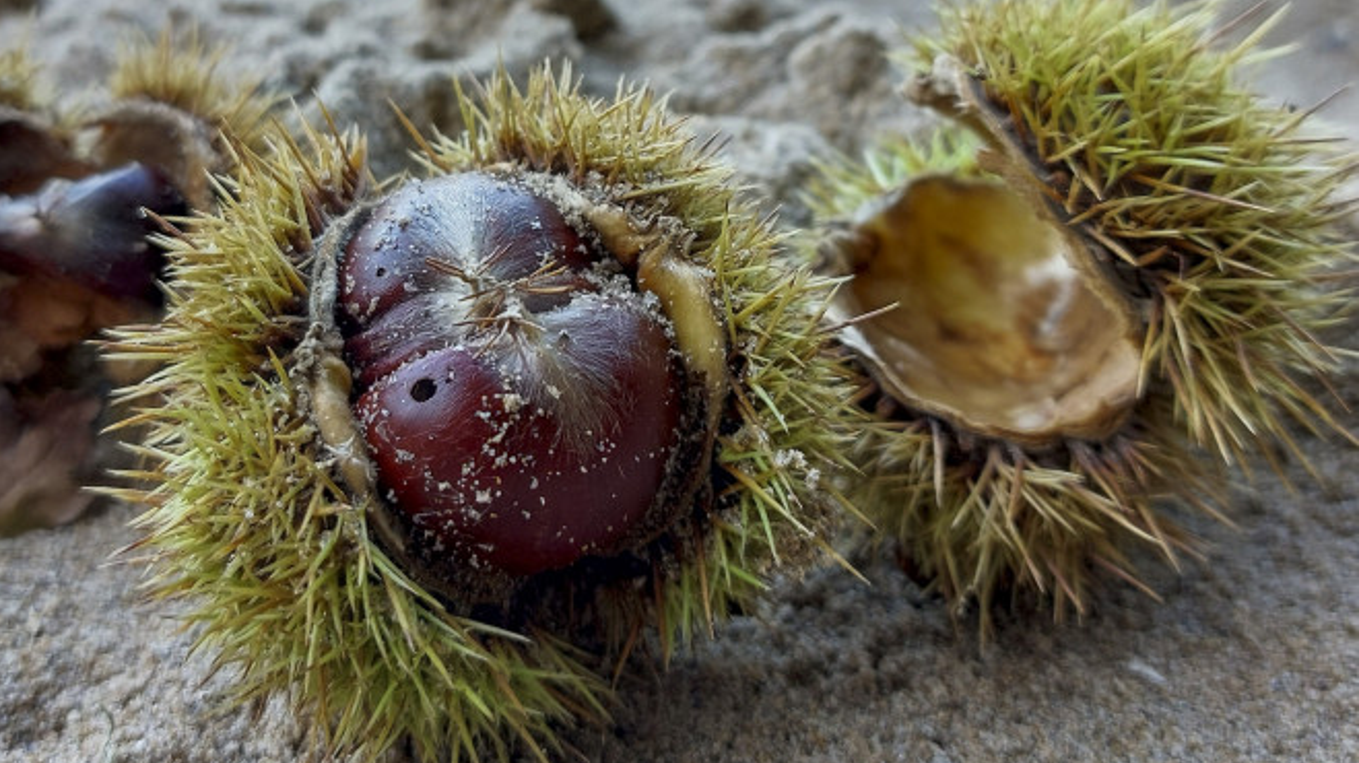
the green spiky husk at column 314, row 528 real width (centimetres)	6.3
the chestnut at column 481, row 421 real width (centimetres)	6.3
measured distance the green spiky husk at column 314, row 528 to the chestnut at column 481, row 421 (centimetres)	1.6
